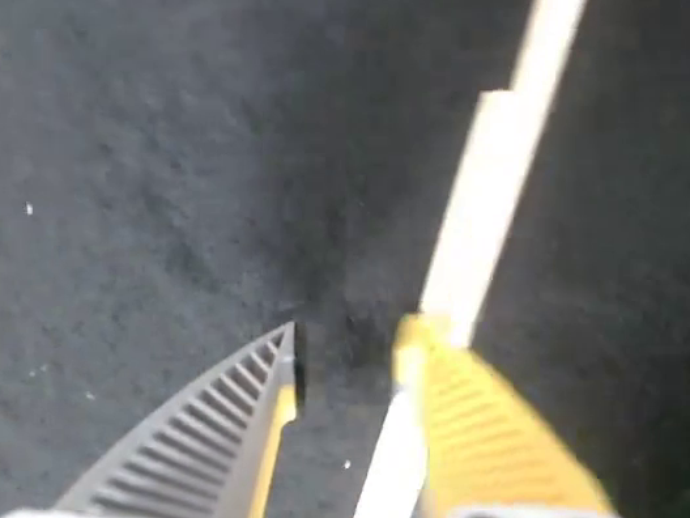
At what distance from the camera does the spot at [237, 138] appear, in centimeters? -> 12.9 cm.
closer to camera: the spot at [306, 59] or the spot at [118, 301]? -> The spot at [306, 59].
Can you tell how far the spot at [217, 195] is from the camera, in centimeters? -> 13.5 cm.
Depth estimate for the spot at [664, 166], please. Report lengths in centimeters. -> 12.7 cm.
From the camera, how far is the spot at [268, 223], in centimeters? -> 13.7 cm.
I want to know how far the spot at [290, 336] is from the camera. Report lengths in centimeters. -> 12.3 cm.
